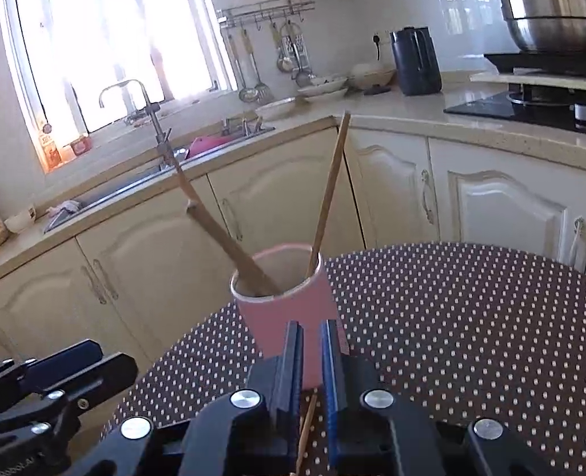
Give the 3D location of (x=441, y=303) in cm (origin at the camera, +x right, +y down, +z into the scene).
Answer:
(15.5, 6.8, 34.3)

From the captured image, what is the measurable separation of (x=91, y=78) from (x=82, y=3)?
15.28 inches

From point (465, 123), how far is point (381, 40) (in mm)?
1117

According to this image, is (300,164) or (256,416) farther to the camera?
(300,164)

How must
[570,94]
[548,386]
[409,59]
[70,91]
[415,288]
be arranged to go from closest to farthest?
[548,386] → [415,288] → [570,94] → [409,59] → [70,91]

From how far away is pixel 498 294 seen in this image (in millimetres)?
322

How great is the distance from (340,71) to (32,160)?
147.0 cm

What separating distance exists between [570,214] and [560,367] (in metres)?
0.349

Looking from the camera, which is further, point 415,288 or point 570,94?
point 570,94

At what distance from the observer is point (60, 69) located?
3.868 feet

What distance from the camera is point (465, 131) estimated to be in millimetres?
591

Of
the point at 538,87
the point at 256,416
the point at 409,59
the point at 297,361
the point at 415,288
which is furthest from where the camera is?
the point at 409,59

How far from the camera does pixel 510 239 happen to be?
0.600 metres

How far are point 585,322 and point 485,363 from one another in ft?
0.384

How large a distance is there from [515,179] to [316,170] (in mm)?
645

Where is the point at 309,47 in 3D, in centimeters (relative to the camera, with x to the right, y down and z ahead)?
(6.6, -89.2, 148.2)

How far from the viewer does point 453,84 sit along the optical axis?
107.0 centimetres

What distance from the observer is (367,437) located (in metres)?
0.068

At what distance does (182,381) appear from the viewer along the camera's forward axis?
352 millimetres

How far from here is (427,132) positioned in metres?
0.693

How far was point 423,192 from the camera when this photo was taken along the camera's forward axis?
32.10 inches

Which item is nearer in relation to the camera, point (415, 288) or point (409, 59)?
point (415, 288)

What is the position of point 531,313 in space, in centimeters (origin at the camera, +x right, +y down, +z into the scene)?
(23.4, 7.4, 28.3)
